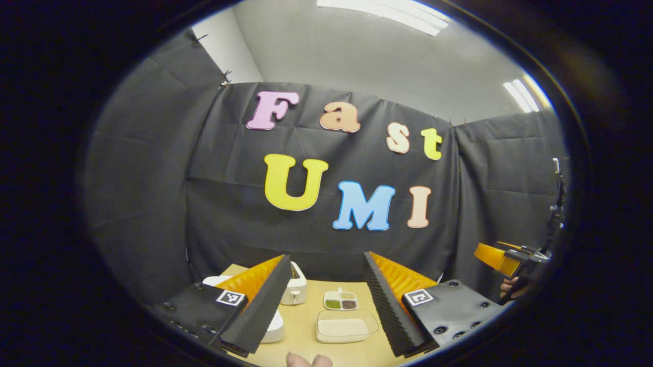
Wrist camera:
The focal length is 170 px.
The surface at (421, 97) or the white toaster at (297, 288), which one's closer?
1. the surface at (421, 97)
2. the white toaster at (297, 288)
2.
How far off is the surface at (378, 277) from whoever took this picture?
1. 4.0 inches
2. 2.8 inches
1.
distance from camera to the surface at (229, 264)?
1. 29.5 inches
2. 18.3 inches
1.
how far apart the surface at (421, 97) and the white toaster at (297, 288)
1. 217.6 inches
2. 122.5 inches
2.
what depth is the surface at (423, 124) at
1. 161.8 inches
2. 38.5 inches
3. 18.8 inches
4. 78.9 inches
2.
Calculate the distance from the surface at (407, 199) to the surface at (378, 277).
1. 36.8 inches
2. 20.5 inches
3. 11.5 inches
1.
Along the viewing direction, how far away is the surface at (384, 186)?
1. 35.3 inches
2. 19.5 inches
1.
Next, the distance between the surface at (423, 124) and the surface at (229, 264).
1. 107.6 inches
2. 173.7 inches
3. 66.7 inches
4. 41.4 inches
3.
